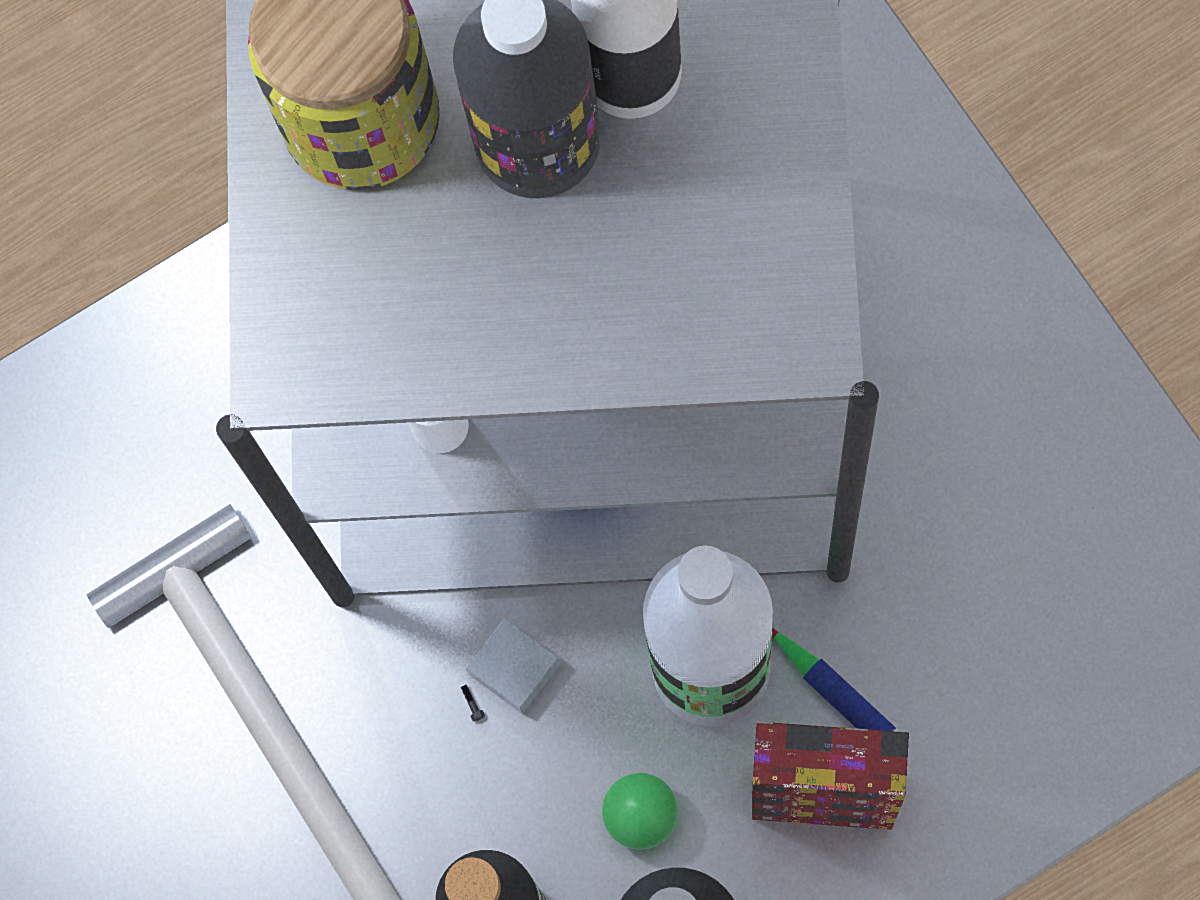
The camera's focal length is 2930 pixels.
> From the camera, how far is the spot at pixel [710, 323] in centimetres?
150
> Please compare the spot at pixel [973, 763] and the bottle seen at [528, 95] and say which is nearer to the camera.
bottle seen at [528, 95]
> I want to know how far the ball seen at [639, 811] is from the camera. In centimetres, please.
182
